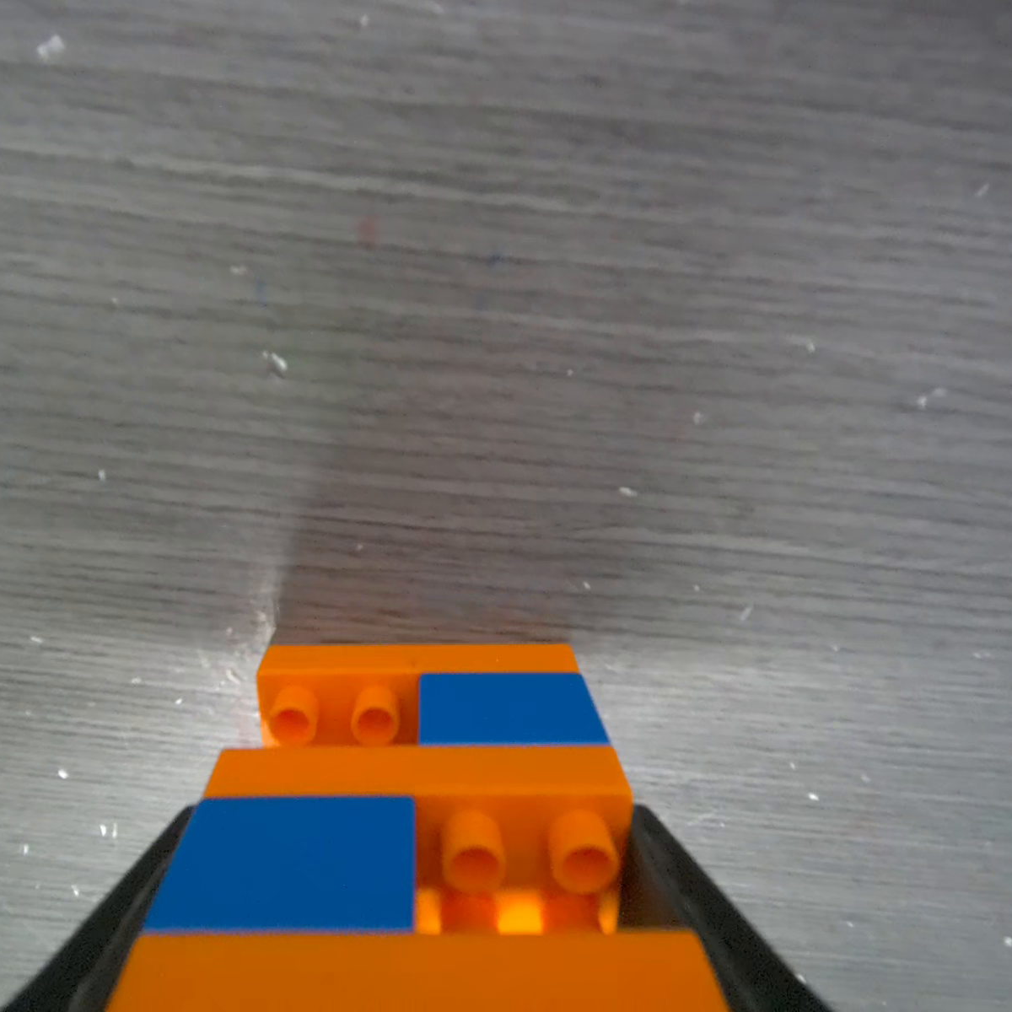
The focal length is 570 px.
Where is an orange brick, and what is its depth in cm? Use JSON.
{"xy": [582, 971], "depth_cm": 5.6}
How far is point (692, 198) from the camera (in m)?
0.091
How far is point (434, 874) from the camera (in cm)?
8.0
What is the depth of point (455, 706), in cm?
9.5
